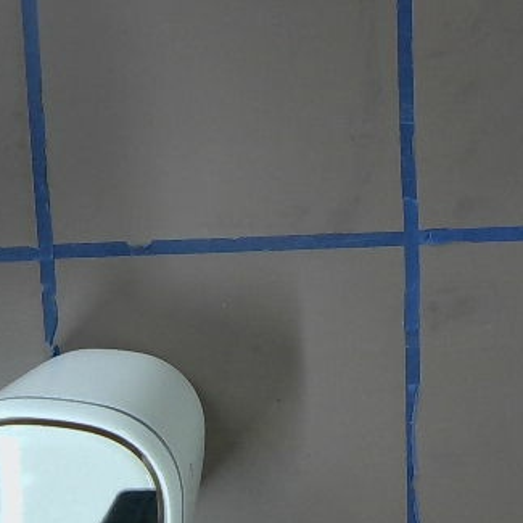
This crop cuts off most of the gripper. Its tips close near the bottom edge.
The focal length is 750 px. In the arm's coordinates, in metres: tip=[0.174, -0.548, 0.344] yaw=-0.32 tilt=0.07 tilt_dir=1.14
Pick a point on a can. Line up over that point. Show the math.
Can: pixel (52, 491)
Going straight down, the gripper lands at: (342, 294)
Gap right in the image ≈ -0.155 m
Gap up in the image ≈ -0.082 m
Image right, in the arm's axes = (cos(yaw), sin(yaw)) = (cos(-0.32), sin(-0.32)) = (0.949, -0.315)
Image up, in the arm's axes = (-sin(yaw), cos(yaw)) = (0.315, 0.949)
Move = gap right × image right + gap up × image up = -0.155 × (0.949, -0.315) + (-0.082) × (0.315, 0.949) = (-0.173, -0.029) m
Target = tip + move = (0.174, -0.548) + (-0.173, -0.029) = (0.001, -0.577) m
Distance to move = √((-0.173)² + (-0.029)²) = 0.175 m
Lined up before the move (within 0.02 m)? 0.175 ≥ 0.02, so no
